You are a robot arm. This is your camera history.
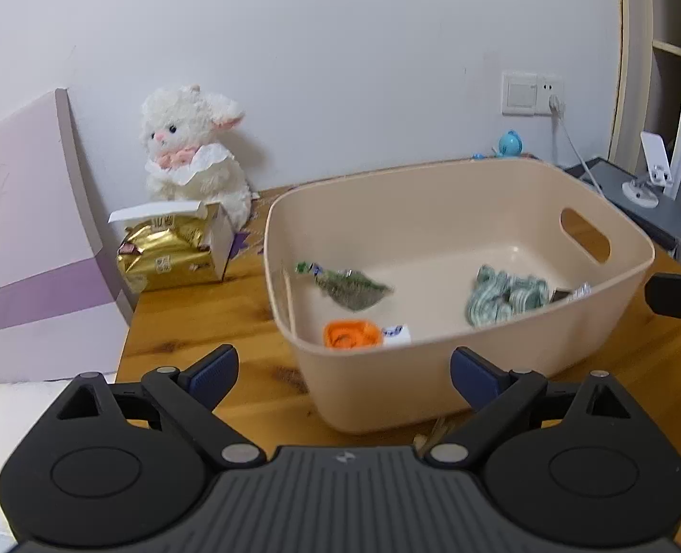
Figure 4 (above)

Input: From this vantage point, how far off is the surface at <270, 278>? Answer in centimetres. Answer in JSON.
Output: {"estimate_cm": 22.1}
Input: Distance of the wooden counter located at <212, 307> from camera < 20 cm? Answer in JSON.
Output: {"estimate": false}
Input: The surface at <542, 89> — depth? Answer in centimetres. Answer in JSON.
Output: {"estimate_cm": 57.3}
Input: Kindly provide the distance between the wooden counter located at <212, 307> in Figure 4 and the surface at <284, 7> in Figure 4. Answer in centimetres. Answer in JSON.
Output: {"estimate_cm": 44.5}
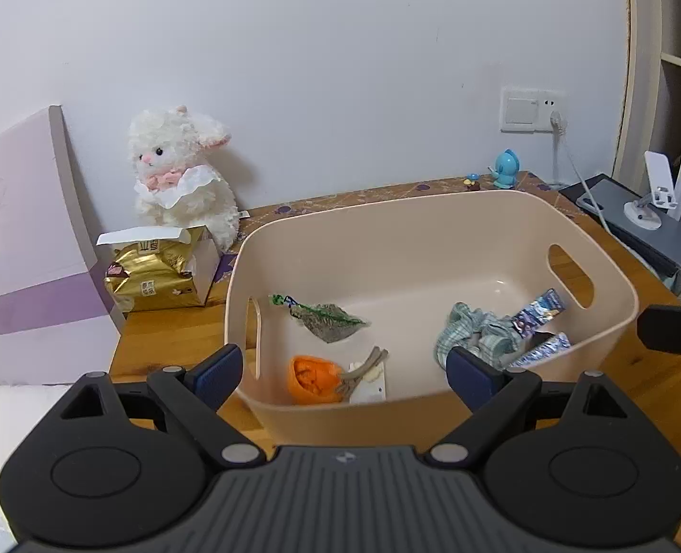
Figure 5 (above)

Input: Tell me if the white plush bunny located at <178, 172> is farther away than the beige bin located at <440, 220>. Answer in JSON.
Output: {"estimate": true}
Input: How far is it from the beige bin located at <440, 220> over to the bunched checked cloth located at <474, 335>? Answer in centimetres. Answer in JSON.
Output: {"estimate_cm": 11.8}
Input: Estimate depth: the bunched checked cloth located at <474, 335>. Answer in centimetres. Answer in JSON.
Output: {"estimate_cm": 29.5}
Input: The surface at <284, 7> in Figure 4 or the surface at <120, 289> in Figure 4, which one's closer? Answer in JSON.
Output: {"estimate": "surface at <284, 7> in Figure 4"}
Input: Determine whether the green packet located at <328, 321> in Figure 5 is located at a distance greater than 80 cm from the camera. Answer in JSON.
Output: {"estimate": false}
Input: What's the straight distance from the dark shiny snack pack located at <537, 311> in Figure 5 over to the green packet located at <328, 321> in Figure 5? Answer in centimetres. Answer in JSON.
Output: {"estimate_cm": 19.5}
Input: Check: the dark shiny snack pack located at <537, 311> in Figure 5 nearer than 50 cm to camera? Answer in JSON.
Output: {"estimate": true}
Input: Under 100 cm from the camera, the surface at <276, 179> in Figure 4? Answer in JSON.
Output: {"estimate": true}
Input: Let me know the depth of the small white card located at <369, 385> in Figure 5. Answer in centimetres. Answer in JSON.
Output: {"estimate_cm": 28.9}
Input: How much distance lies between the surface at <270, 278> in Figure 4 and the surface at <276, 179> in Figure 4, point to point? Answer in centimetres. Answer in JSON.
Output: {"estimate_cm": 41.8}
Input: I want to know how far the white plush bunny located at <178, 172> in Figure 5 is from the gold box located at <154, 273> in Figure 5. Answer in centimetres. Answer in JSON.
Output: {"estimate_cm": 14.3}
